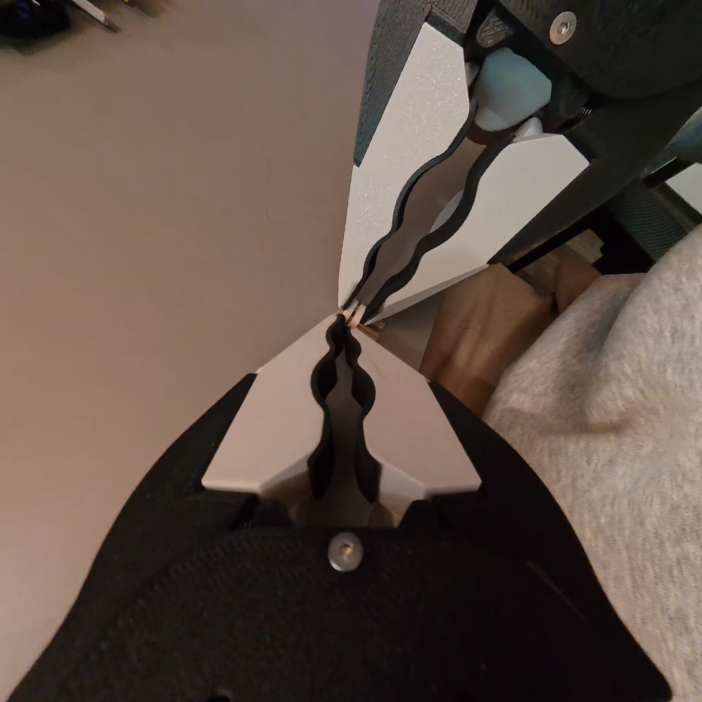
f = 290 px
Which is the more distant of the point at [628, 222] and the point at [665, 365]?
the point at [628, 222]
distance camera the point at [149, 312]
5.0 inches
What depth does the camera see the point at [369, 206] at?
4.5 inches
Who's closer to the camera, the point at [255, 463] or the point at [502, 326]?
the point at [255, 463]
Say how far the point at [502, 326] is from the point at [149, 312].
8.5 inches
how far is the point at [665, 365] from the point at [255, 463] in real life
6.5 inches
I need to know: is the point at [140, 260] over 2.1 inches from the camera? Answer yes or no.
yes
